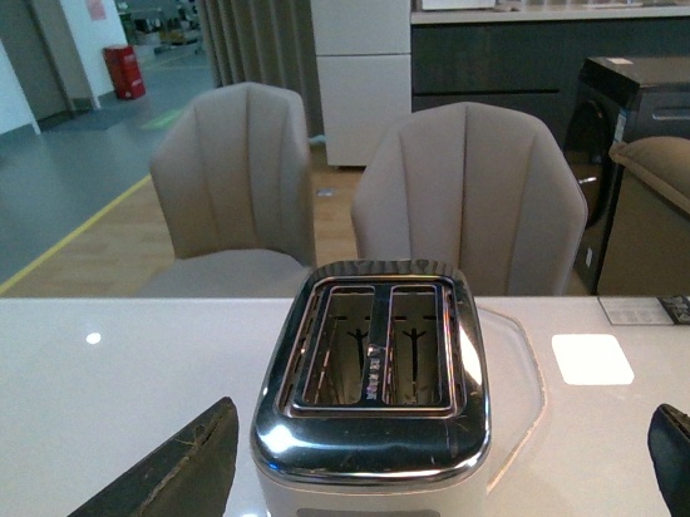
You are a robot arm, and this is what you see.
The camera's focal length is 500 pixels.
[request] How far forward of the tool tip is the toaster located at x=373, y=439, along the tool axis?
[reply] 13.3 cm ahead.
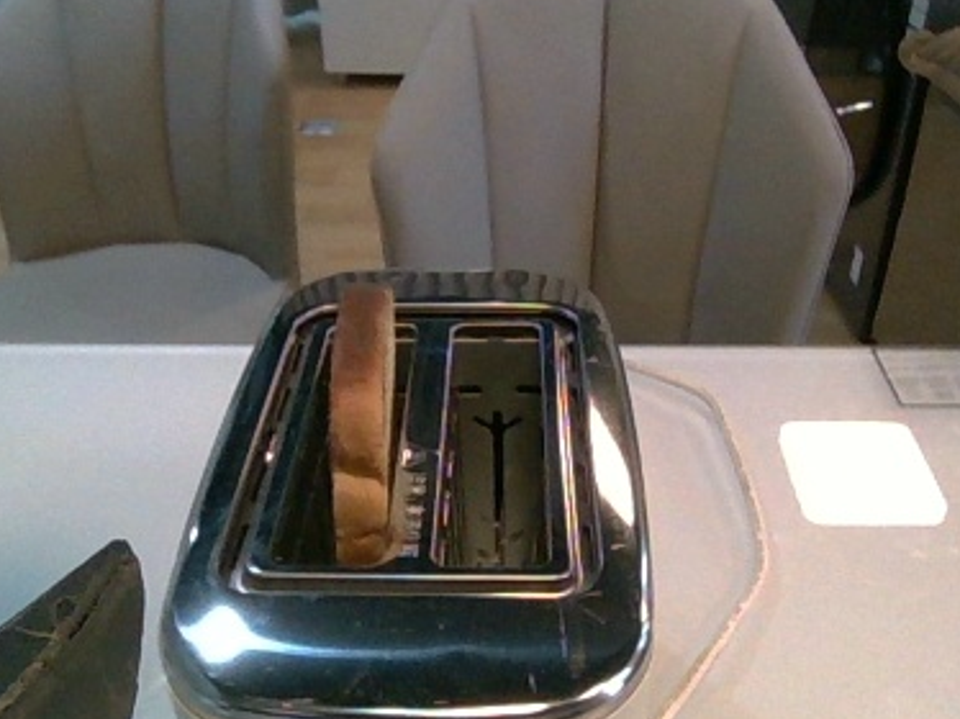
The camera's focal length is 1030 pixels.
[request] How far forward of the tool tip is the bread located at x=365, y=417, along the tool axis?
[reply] 19.9 cm ahead.
